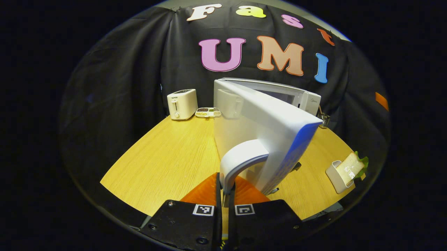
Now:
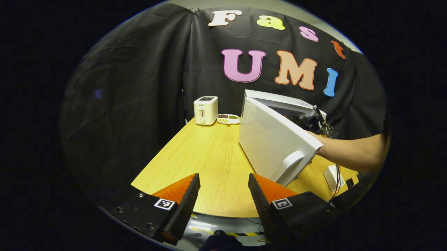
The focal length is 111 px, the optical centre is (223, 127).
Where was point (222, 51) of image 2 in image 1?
[200, 42]
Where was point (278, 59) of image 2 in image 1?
[260, 45]
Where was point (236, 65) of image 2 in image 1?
[214, 55]
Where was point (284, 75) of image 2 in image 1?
[267, 60]
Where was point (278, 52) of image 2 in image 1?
[258, 37]
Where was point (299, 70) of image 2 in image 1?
[284, 55]
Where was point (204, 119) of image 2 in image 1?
[178, 113]
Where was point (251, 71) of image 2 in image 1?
[230, 59]
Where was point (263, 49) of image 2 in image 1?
[242, 36]
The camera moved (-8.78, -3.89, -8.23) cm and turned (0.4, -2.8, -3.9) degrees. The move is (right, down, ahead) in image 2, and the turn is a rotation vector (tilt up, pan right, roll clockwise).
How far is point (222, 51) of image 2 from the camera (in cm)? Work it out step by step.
Same point in image 1: (200, 42)
Lens distortion: too large to triangulate
Depth by eye: about 62.8 cm
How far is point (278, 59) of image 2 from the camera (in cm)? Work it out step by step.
Same point in image 1: (260, 45)
Lens distortion: too large to triangulate
Depth by eye: about 56.8 cm
